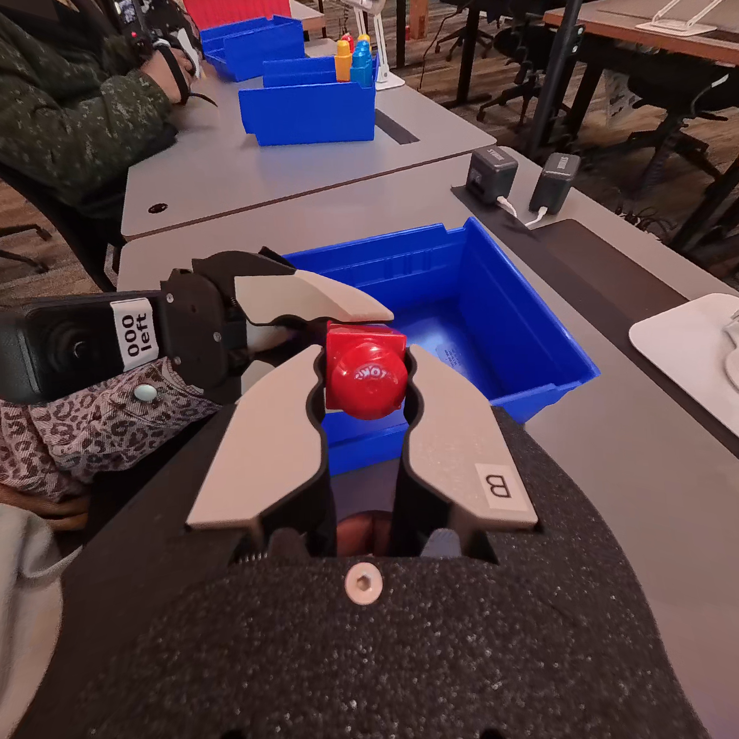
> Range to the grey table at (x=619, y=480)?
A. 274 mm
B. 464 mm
A
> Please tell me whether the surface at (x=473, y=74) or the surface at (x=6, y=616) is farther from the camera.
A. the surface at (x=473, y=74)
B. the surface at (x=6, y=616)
A
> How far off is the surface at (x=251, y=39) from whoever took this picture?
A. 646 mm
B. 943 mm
B
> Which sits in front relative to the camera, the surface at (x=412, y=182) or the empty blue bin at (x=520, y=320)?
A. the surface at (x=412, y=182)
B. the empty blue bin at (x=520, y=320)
B
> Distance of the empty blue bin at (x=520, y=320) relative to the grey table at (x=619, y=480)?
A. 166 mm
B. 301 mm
A
